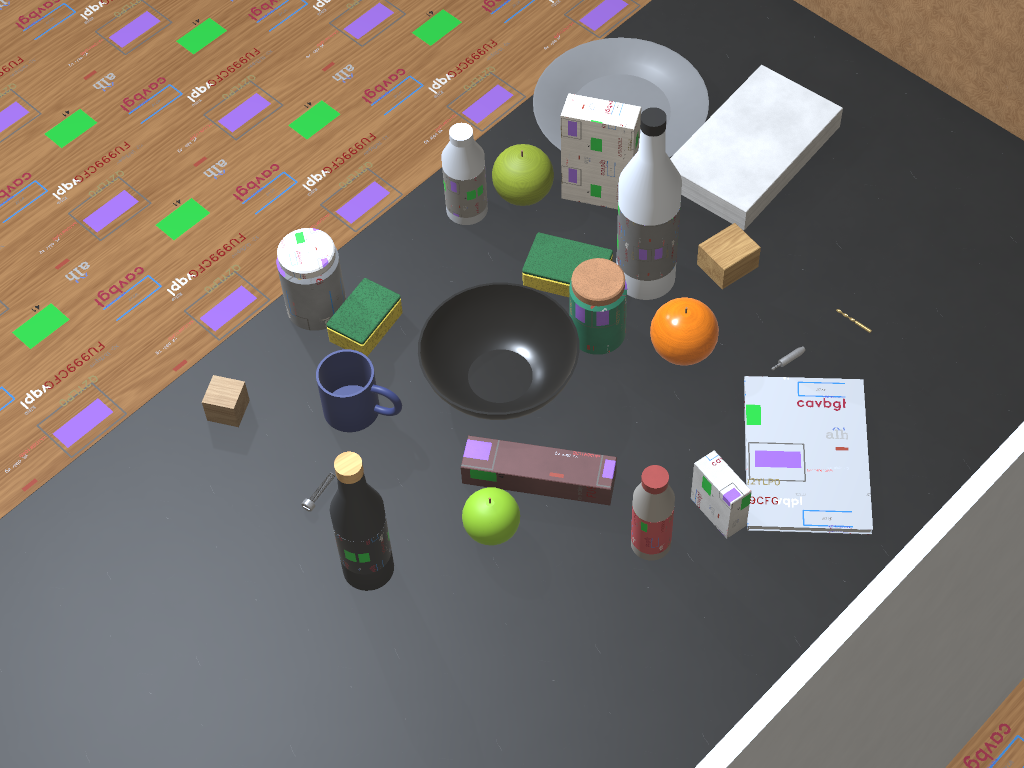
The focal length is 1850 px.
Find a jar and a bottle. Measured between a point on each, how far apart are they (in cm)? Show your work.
Jar: pixel (598, 305), depth ~ 222.6 cm
Bottle: pixel (652, 514), depth ~ 206.1 cm
Offset in the image plane ~ 24.5 cm
Depth offset = 222.6 - 206.1 = 16.5 cm
Total distance = sqrt(offset in the image plane**2 + depth offset**2) = sqrt(24.5**2 + 16.5**2) = 29.5 cm
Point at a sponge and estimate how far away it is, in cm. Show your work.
Pixel: (364, 317)
Edge pixels: (341, 346), (388, 289)
Apparent span = sqrt((388 - 341)**2 + (346 - 289)**2) = 74 px
Actual span ~ 9.4 cm
Depth = focal length * actual span / apparent span = 1850 * 9.4 / 74 = 235.0 cm
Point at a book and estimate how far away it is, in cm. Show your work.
Pixel: (807, 455)
Edge pixels: (745, 456), (867, 454)
Apparent span = sqrt((867 - 745)**2 + (456 - 454)**2) = 122 px
Actual span ~ 14.5 cm
Depth = focal length * actual span / apparent span = 1850 * 14.5 / 122 = 219.9 cm
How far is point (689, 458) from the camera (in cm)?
222.4
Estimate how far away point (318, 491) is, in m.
2.200
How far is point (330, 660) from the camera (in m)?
2.088
